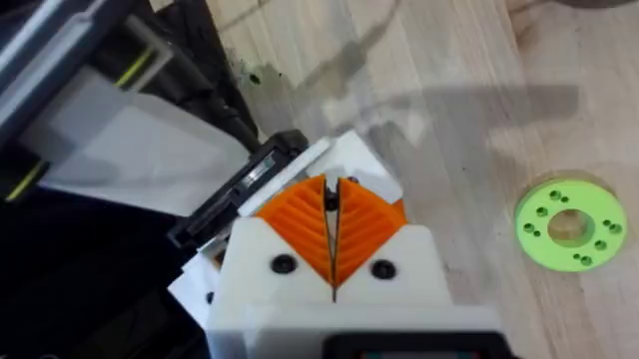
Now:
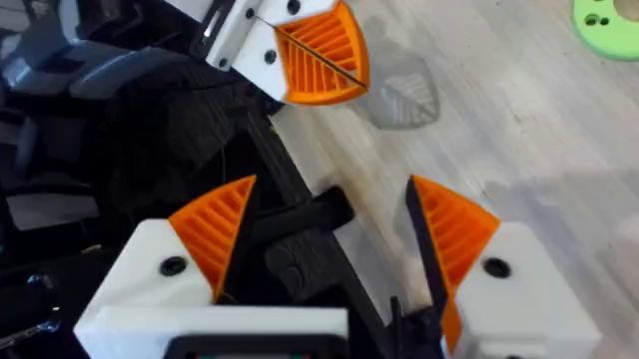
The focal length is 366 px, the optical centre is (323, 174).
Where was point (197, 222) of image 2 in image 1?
on the gripper
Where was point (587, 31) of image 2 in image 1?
[522, 234]
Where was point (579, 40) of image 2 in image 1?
[513, 228]
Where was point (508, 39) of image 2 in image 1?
[462, 202]
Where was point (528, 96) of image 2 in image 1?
[461, 254]
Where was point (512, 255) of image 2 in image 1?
on the gripper
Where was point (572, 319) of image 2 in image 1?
on the gripper
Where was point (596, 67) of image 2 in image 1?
[517, 253]
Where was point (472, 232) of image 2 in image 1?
on the gripper
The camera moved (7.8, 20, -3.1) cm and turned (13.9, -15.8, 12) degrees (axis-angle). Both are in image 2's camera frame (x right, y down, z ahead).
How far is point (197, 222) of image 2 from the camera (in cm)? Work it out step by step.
Match in image 1: it moves with the camera, so can't triangulate
Depth by eye: about 17.1 cm
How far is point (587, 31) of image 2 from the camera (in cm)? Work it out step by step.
Match in image 1: (522, 234)
Lens distortion: small
Corrected for the turn = (522, 234) rotated by (-13.9, 15.8, -12) degrees = (725, 287)
Parallax in y = 287 - 31 = 256 px
Pixels from centre = 287 - 174 = 113 px
Depth = (focal length * move down - pixels from centre * move ahead) / parallax = (366 * 20 - 113 * (-3.1)) / 256 = (7320 - (-350.3)) / 256 = 7670.3 / 256 = 30.0 cm
